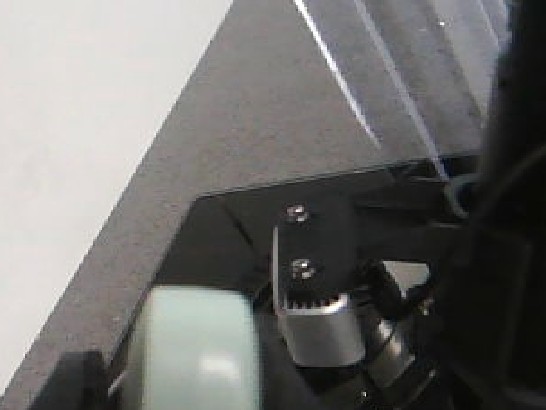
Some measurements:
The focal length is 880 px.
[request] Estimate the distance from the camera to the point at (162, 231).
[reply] 75.6 centimetres
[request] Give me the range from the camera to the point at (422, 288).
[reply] 29.6 centimetres
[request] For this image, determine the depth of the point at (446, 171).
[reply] 63.9 centimetres
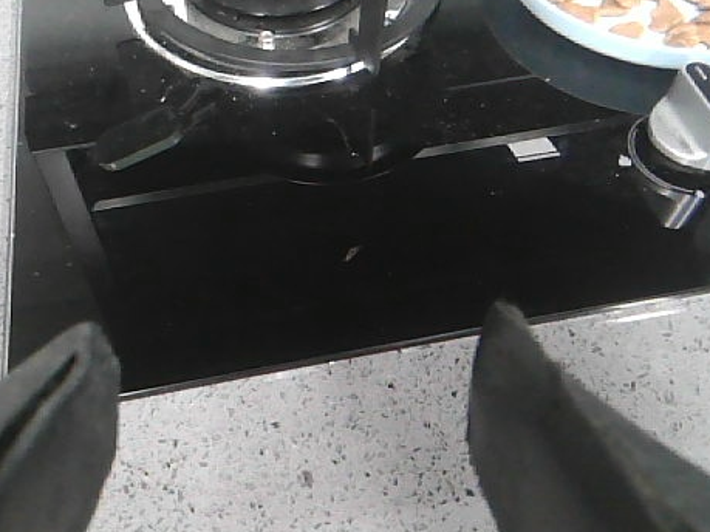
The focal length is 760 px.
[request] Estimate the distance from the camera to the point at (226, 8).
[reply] 38.5 centimetres
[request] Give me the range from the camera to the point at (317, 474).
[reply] 28.2 centimetres
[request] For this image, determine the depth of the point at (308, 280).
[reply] 32.3 centimetres
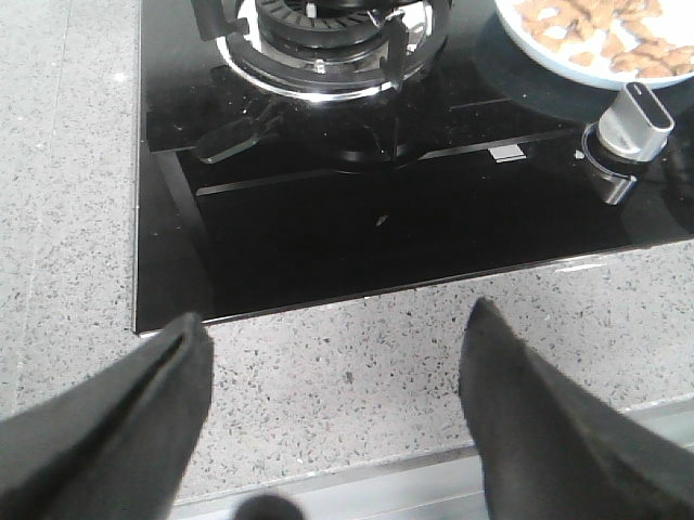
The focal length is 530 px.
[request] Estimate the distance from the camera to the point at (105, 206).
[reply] 33.5 centimetres
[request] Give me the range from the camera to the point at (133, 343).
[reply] 28.5 centimetres
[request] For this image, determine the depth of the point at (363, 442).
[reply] 25.6 centimetres
